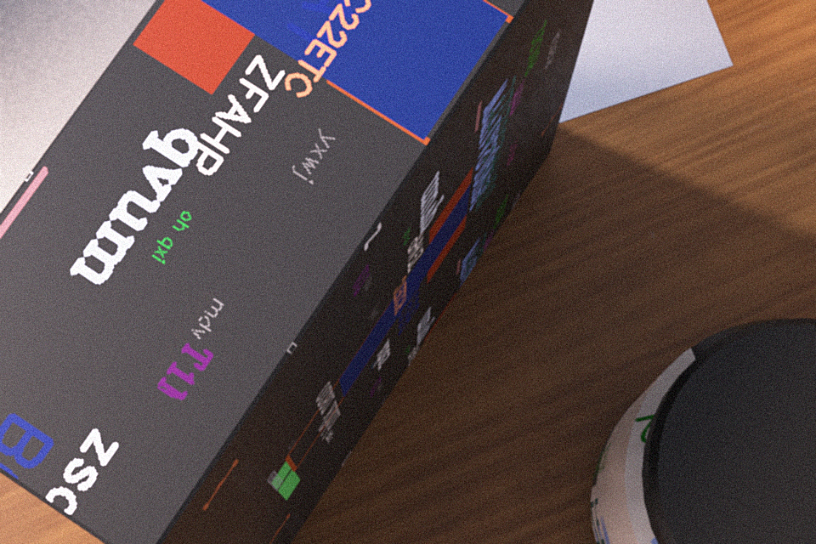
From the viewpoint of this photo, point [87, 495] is 0.29 metres away.
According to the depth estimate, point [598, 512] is 0.47 metres from the camera.
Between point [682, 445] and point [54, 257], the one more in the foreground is point [54, 257].
